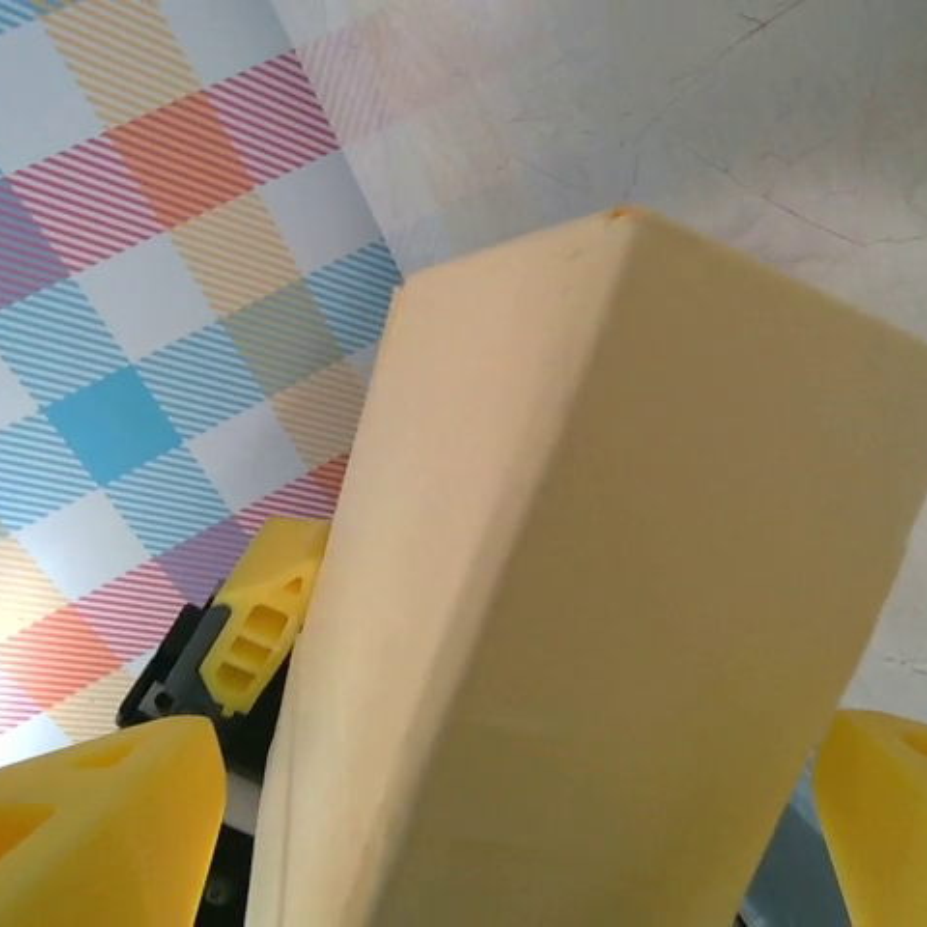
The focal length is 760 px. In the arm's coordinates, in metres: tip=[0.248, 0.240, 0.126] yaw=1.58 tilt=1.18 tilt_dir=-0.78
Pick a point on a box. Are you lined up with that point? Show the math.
Box: pixel (630, 618)
Going straight down, the gripper lands: right of the image
Error right in the image ≈ -0.004 m
Error up in the image ≈ 0.028 m
Image right, in the arm's axes = (cos(yaw), sin(yaw)) = (cos(1.58), sin(1.58)) = (-0.009, 1.000)
Image up, in the arm's axes = (-sin(yaw), cos(yaw)) = (-1.000, -0.009)
Move = error right × image right + error up × image up = -0.004 × (-0.009, 1.000) + 0.028 × (-1.000, -0.009) = (-0.028, -0.004) m
Target = tip + move = (0.248, 0.240) + (-0.028, -0.004) = (0.220, 0.236) m
Length of the move = √((-0.028)² + (-0.004)²) = 0.028 m
Lined up (within 0.02 m)? 0.028 ≥ 0.02, so no
